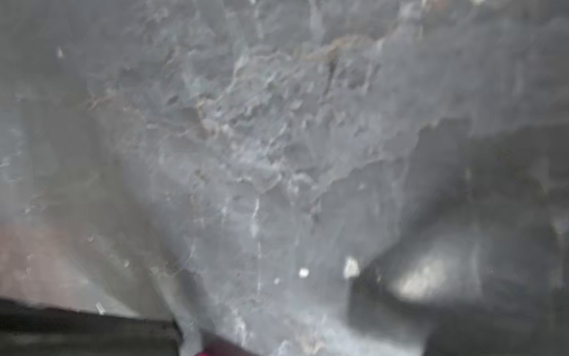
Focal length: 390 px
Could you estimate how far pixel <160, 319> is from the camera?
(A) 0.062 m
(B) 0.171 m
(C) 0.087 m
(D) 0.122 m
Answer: B
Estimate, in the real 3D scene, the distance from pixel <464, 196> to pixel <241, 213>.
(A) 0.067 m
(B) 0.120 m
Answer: A
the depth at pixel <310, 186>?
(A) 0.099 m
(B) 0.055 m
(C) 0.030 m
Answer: A
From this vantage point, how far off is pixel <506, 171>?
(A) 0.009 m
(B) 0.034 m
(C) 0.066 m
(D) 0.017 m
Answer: C
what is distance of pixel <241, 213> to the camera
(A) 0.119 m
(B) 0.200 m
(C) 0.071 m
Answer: A
